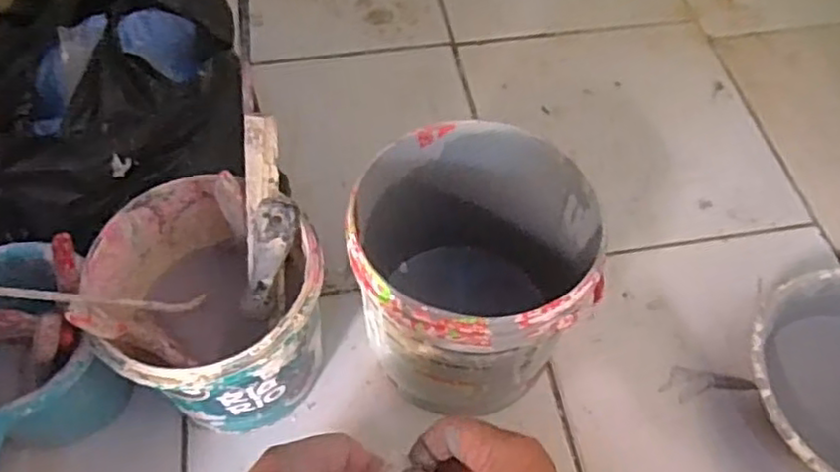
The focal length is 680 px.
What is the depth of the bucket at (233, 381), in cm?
53.9
